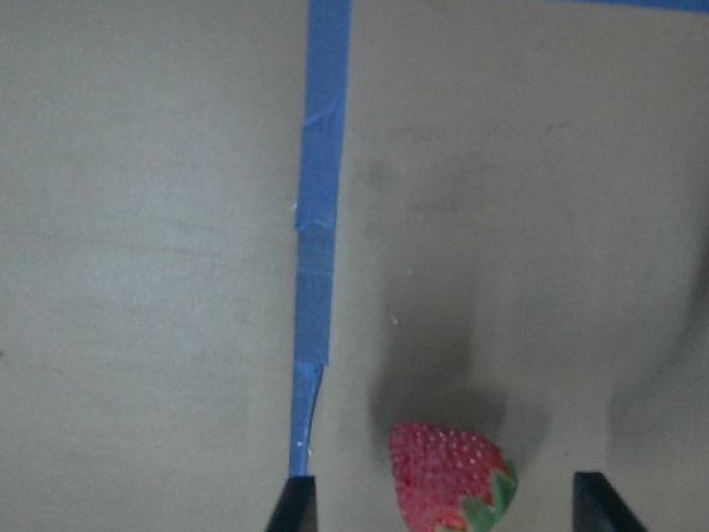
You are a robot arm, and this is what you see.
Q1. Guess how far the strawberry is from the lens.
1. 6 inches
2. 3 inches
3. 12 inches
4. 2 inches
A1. 1

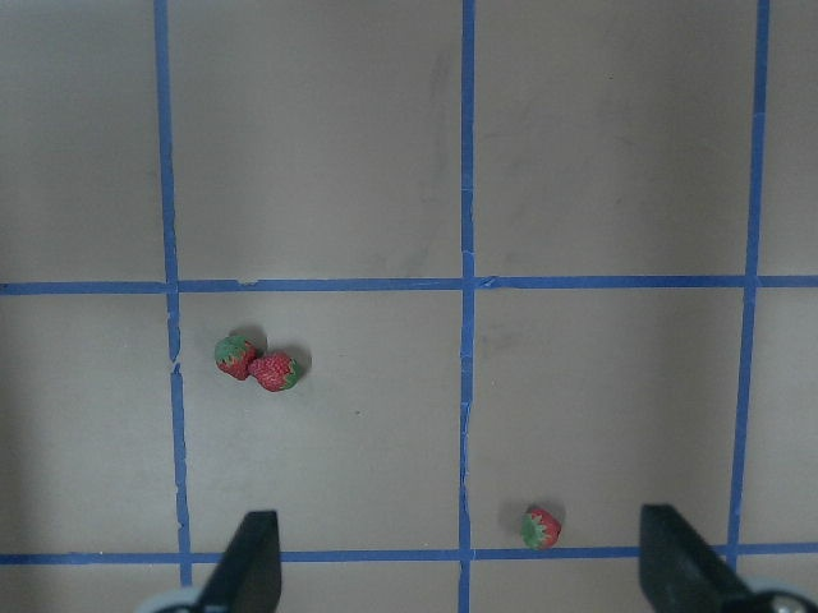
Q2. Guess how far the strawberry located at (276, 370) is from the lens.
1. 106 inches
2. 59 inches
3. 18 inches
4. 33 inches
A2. 3

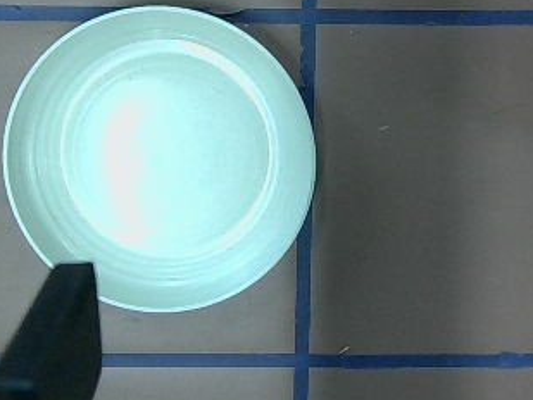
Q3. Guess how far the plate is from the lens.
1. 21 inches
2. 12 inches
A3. 1

